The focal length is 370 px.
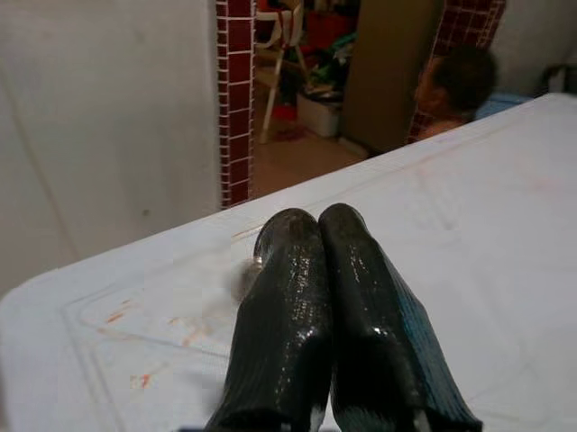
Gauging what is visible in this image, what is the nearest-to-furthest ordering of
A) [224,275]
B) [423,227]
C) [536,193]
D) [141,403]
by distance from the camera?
[141,403]
[224,275]
[423,227]
[536,193]

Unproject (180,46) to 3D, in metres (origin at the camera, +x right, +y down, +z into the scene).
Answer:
(-0.177, -0.274, 0.603)

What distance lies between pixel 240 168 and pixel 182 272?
21.96 inches

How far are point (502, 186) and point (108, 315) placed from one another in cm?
33.1

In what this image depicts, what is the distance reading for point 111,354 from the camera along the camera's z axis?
172 mm

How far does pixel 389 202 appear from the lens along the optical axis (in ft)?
0.964

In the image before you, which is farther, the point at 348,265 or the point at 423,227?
the point at 423,227

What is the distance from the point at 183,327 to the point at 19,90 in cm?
50.6

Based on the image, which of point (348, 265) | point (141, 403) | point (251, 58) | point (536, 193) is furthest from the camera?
point (251, 58)

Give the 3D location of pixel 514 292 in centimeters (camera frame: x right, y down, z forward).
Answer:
(13.7, 4.8, 21.9)

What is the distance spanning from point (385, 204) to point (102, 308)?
209 millimetres

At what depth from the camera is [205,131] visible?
0.703m

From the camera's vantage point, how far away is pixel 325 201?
11.37 inches

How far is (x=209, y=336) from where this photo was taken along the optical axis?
18.2cm

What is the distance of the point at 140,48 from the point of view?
570mm

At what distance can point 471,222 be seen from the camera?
0.279 m

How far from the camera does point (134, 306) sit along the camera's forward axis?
195mm

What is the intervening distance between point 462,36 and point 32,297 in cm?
128.6

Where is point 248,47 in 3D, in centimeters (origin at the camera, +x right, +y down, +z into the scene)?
(-6.9, -28.8, 63.7)

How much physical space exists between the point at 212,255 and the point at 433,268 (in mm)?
140

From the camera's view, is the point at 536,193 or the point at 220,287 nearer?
the point at 220,287

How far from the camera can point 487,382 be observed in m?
0.169

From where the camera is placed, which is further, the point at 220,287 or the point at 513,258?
the point at 513,258
